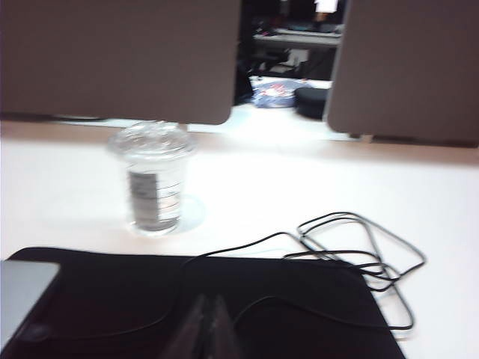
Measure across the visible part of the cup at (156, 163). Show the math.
Actual size: about 12.8 cm
Edge pixels: (144, 122), (175, 226)
Size in pixels = sqrt((175 - 144)^2 + (226 - 122)^2) = 109 px
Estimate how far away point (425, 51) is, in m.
0.67
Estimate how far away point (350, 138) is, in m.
0.79
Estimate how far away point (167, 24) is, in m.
0.61
